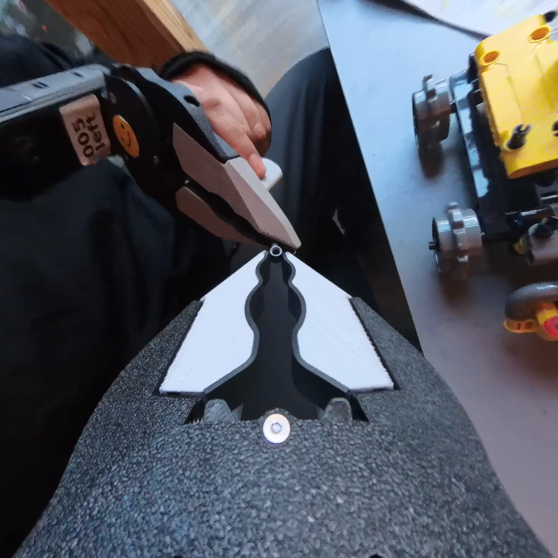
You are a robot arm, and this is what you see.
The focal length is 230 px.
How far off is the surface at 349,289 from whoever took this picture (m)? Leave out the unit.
0.352

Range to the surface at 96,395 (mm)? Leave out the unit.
194

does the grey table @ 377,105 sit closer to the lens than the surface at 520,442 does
no

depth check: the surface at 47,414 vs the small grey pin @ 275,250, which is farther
surface at 47,414

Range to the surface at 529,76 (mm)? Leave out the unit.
100

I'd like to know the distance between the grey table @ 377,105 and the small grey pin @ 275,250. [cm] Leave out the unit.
14.5

